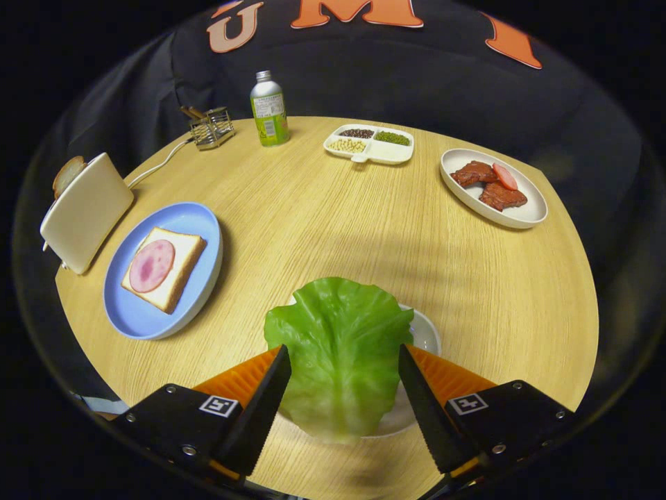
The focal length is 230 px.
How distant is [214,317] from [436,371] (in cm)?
21.0

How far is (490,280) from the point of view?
206mm

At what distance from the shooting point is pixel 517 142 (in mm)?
393

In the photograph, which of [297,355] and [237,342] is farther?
[237,342]

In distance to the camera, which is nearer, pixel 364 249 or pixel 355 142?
pixel 364 249

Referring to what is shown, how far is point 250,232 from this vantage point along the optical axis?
0.896 ft

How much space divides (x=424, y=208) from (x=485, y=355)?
0.699 ft

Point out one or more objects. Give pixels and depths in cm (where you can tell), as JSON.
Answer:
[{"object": "white tray", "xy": [426, 332], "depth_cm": 16.5}, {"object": "toaster", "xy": [86, 211]}, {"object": "table", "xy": [325, 228], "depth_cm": 26.6}]

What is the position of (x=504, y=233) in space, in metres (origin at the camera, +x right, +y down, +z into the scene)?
(0.227, -0.028, 0.242)

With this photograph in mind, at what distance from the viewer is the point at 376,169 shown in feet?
1.09

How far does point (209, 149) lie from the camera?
0.46m

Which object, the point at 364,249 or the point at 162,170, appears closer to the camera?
the point at 364,249

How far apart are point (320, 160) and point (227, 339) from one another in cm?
33.4

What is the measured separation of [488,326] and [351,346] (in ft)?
0.50

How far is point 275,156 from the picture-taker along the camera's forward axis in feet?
1.27

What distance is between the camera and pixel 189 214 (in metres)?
0.27

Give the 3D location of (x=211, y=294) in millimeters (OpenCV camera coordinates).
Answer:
(-135, 55, 221)

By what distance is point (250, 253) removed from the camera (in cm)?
25.2
